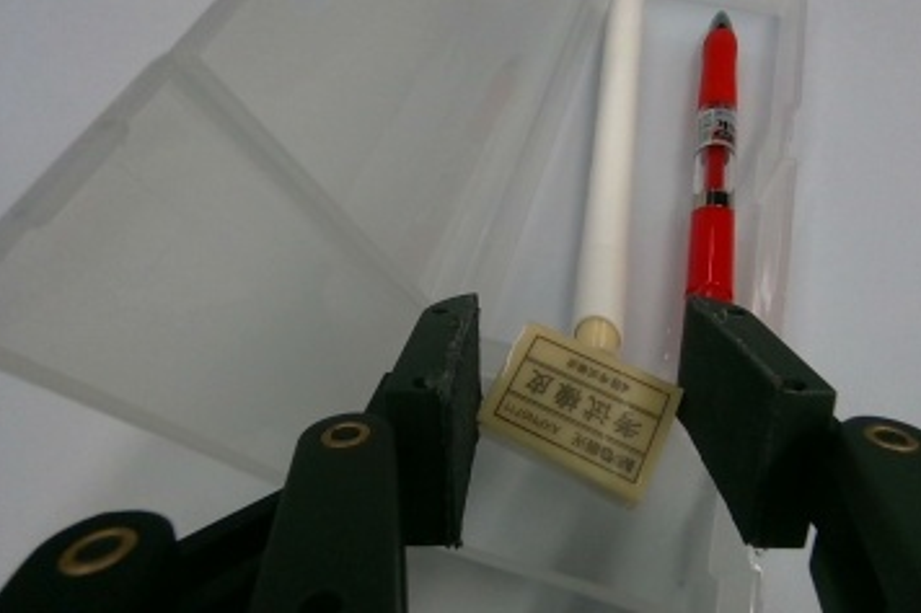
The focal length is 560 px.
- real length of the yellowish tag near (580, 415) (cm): 2.9
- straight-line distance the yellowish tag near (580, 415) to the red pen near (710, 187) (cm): 8.8
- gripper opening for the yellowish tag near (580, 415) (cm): 2.1
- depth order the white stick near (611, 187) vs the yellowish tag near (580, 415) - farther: white stick
